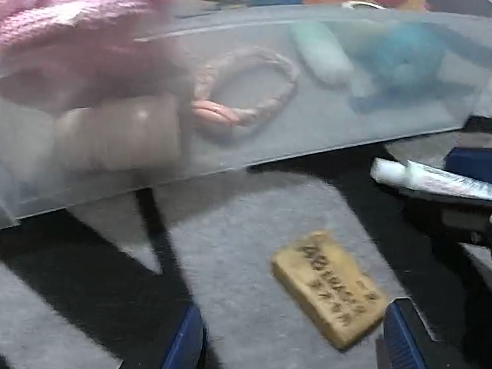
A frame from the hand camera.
Could you estimate how far the brown eraser at <318, 273> is from the camera? -> 137 millimetres.
Looking at the picture, what's the actual width of the brown eraser at <318, 273>? -> 25 millimetres.
How long do you think the brown eraser at <318, 273> is? -> 40 millimetres.
